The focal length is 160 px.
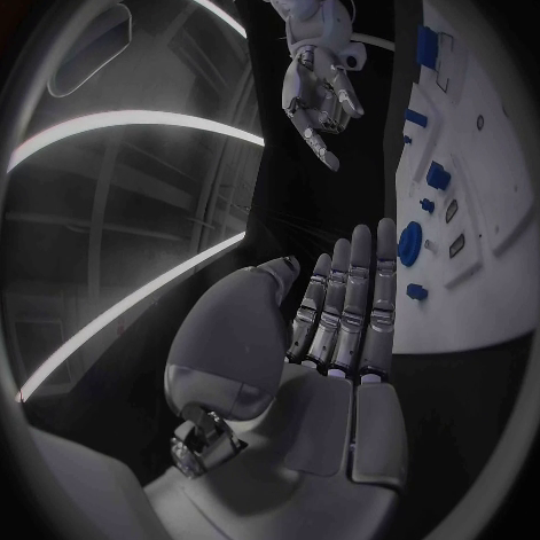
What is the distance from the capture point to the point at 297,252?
1.234m

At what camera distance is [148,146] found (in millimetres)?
1395

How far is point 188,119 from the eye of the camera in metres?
1.098

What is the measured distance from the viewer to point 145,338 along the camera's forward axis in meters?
0.650

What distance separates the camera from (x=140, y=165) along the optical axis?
1.392 metres

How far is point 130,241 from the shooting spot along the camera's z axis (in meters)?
1.544
